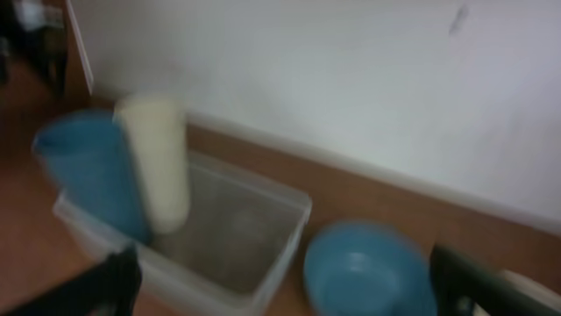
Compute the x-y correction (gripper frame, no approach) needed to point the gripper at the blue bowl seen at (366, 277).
right by 5.1 inches; down by 10.5 inches
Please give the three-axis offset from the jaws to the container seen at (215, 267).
left by 3.7 inches; down by 10.0 inches; forward by 9.6 inches
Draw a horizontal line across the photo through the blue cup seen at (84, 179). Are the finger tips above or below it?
below
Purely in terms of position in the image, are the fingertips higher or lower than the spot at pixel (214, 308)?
higher
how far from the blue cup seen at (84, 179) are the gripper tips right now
12.3 inches
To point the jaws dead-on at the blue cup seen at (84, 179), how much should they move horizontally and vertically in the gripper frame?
left by 8.7 inches; down by 3.3 inches
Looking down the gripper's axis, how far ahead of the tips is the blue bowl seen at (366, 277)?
9.4 inches
